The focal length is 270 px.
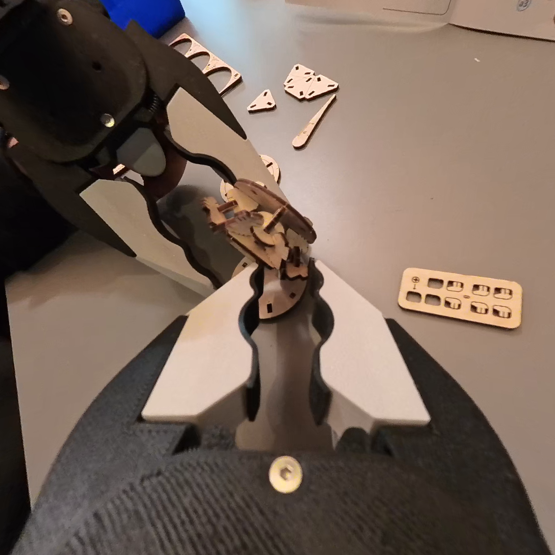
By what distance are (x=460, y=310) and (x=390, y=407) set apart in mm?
97

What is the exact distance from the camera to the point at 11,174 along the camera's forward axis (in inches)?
8.99

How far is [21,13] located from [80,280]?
0.604ft

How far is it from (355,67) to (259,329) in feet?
0.802

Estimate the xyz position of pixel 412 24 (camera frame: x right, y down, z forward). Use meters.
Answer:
(0.119, -0.220, 0.242)

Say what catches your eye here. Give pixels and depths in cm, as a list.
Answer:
- slotted disc [279,301]: 16.9 cm
- cut-out sheet [209,64]: 32.9 cm
- model [261,229]: 12.3 cm
- wooden stick [314,120]: 23.0 cm

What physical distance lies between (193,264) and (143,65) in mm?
101

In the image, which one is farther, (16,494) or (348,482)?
(16,494)

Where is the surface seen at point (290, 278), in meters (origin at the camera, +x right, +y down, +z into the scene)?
(0.007, 0.001, 0.140)

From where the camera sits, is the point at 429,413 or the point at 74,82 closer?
the point at 429,413

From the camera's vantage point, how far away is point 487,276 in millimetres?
139

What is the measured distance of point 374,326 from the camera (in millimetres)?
88

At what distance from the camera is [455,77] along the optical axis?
201 mm

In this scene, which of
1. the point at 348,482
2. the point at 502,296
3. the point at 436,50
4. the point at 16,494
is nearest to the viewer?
the point at 348,482

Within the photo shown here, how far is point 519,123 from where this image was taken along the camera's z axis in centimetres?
16.8

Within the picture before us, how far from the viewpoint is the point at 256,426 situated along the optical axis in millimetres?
147

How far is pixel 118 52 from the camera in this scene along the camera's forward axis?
0.448 ft

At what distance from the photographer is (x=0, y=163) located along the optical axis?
0.739ft
